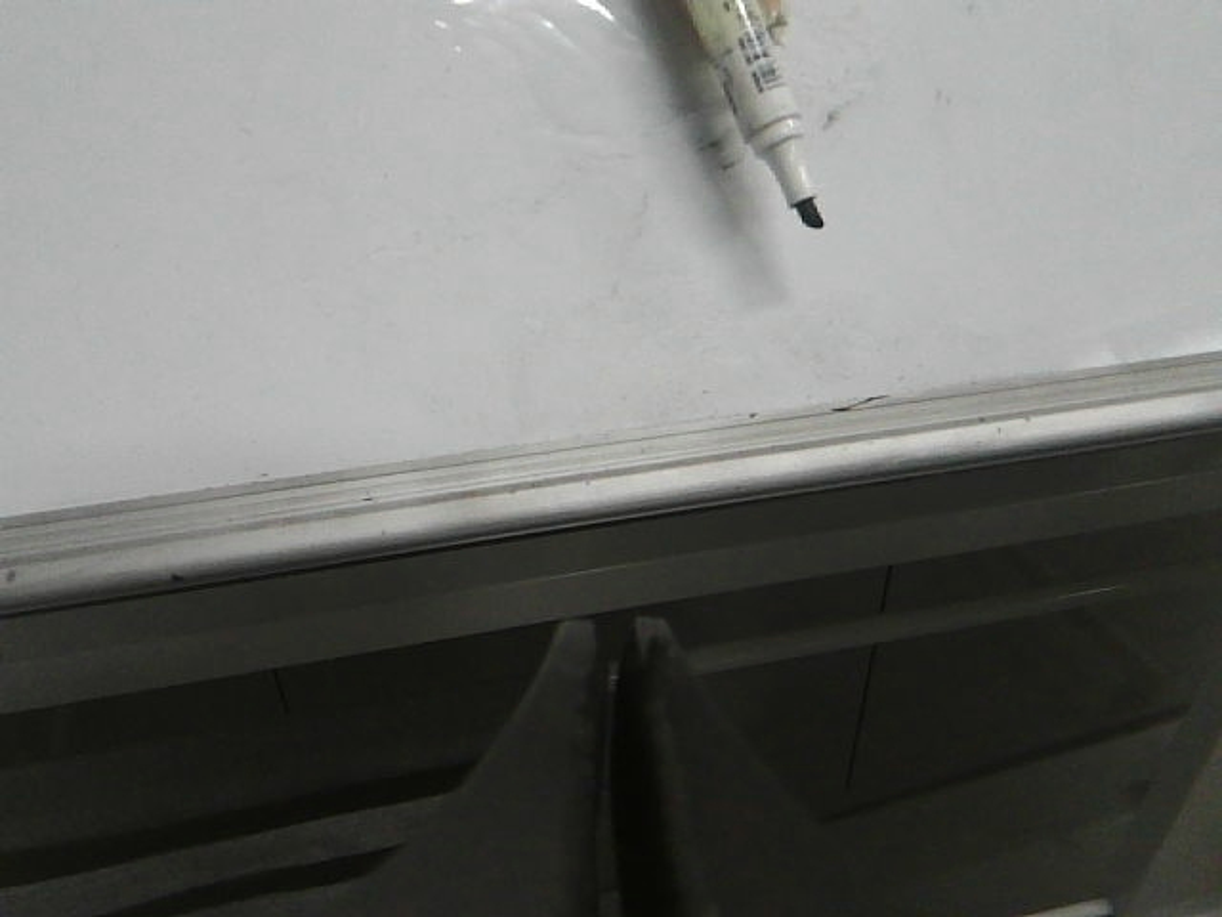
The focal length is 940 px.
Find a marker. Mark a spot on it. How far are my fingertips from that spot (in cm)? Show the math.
Where the fingertips would meet: pixel (608, 688), depth ~ 11.6 cm
Marker: pixel (732, 29), depth ~ 22.6 cm
Ahead = object depth - fingertip depth = 22.6 - 11.6 = 11.0 cm
Right of the fingertips ~ 2.9 cm
Down from the fingertips ~ -12.6 cm
Straight-line distance = sqrt(ahead**2 + right**2 + down**2) = sqrt(11.0**2 + 2.9**2 + (-12.6)**2) = 17.0 cm
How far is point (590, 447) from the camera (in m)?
0.230
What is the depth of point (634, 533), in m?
0.234
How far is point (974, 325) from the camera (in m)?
0.248
